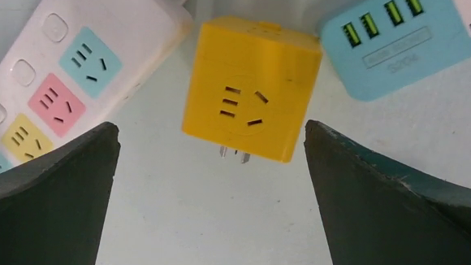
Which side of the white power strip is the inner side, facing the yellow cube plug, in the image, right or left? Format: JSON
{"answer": "right"}
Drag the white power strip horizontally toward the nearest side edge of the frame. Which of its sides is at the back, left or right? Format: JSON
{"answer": "right"}
